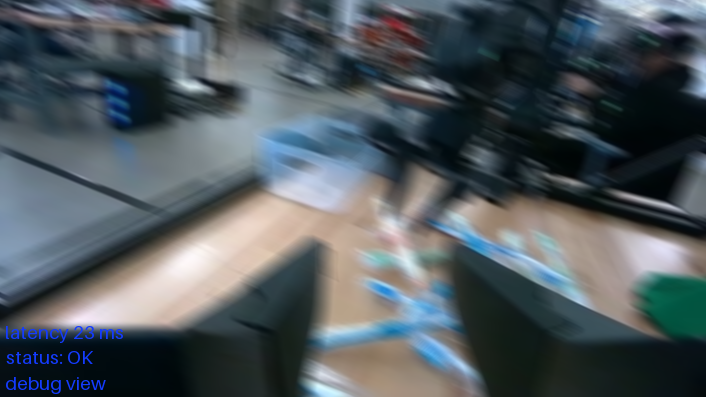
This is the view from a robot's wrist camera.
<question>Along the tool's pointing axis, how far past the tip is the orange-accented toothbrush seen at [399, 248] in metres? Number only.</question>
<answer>0.290</answer>
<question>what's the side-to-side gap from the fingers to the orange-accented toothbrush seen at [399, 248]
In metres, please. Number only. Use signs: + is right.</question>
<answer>0.043</answer>
